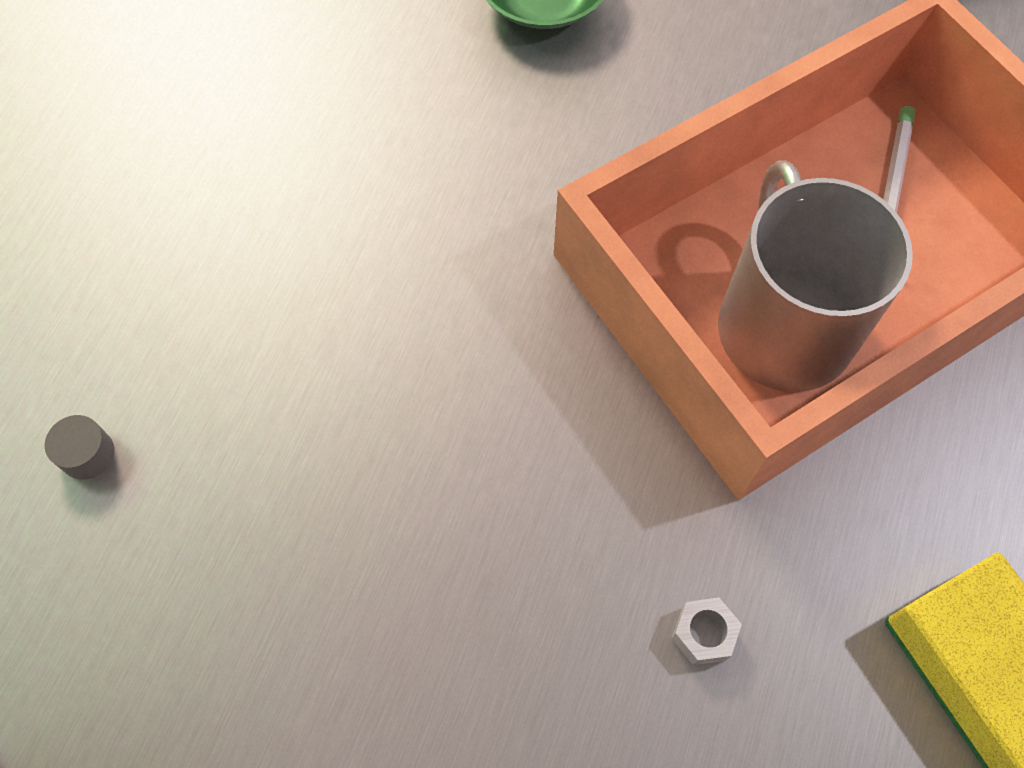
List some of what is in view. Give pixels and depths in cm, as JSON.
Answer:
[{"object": "nut", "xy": [723, 621], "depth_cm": 57.6}, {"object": "cylinder", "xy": [79, 447], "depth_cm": 60.9}]

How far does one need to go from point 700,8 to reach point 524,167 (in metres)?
0.193

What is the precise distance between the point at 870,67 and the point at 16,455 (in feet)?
1.975

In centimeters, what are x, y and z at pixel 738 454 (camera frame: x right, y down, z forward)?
(12.7, 3.9, 58.2)

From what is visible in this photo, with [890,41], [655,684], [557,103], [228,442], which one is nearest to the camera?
[655,684]

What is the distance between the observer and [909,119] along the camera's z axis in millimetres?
715

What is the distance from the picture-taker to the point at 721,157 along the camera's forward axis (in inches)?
26.78

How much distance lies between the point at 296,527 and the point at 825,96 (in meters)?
0.443

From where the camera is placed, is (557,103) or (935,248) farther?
(557,103)

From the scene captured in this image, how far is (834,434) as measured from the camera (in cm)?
62.0

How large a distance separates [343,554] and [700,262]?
29.4 cm

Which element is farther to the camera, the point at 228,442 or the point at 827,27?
the point at 827,27

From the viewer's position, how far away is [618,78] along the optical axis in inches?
29.37

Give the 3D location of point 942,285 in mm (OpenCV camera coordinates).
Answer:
(279, -64, 673)

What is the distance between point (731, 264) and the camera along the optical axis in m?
0.680

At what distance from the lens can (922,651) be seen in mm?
559

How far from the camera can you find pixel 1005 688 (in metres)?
0.536

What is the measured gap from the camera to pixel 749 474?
1.911ft
